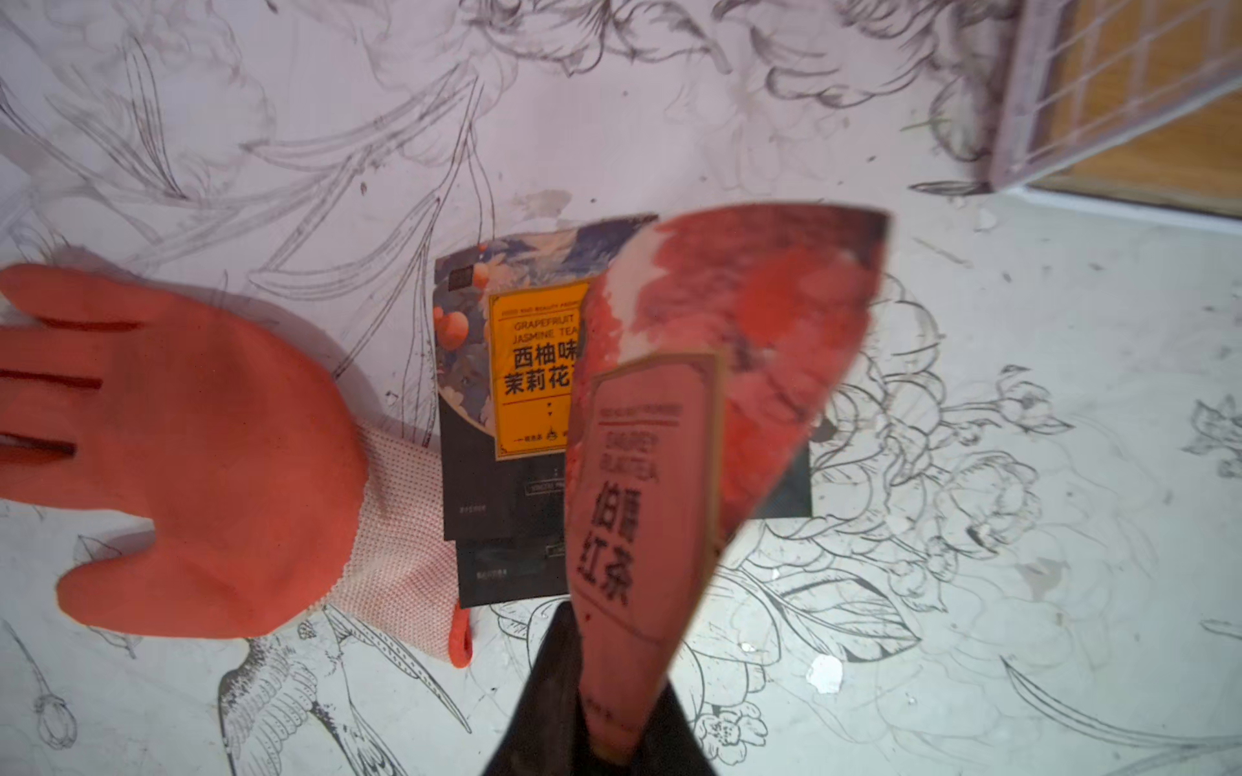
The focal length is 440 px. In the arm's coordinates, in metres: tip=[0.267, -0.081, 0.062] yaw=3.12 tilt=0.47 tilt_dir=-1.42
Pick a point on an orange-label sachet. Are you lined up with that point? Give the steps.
Orange-label sachet: at (524, 363)
Going straight down, the gripper lands at: (601, 626)
Offset right in the image ≈ -0.026 m
Offset up in the image ≈ 0.055 m
Image right, in the arm's axes = (cos(yaw), sin(yaw)) = (cos(3.12), sin(3.12)) = (-1.000, 0.022)
Image up, in the arm's axes = (-sin(yaw), cos(yaw)) = (-0.022, -1.000)
Move = offset right * image right + offset up * image up = -0.026 * (-1.000, 0.022) + 0.055 * (-0.022, -1.000) = (0.025, -0.056) m
Goal = tip + move = (0.267, -0.081) + (0.025, -0.056) = (0.292, -0.137) m
Distance to move = sqrt(0.025^2 + (-0.056)^2) = 0.061 m
Lined up (within 0.02 m)? 0.061 >= 0.02, so no
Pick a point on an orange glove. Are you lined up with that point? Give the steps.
Orange glove: at (187, 456)
Going straight down, the gripper lands at: (601, 626)
Offset right in the image ≈ -0.149 m
Offset up in the image ≈ 0.026 m
Image right, in the arm's axes = (cos(yaw), sin(yaw)) = (cos(3.12), sin(3.12)) = (-1.000, 0.022)
Image up, in the arm's axes = (-sin(yaw), cos(yaw)) = (-0.022, -1.000)
Move = offset right * image right + offset up * image up = -0.149 * (-1.000, 0.022) + 0.026 * (-0.022, -1.000) = (0.148, -0.029) m
Goal = tip + move = (0.267, -0.081) + (0.148, -0.029) = (0.415, -0.110) m
Distance to move = sqrt(0.148^2 + (-0.029)^2) = 0.151 m
Lined up (within 0.02 m)? 0.151 >= 0.02, so no
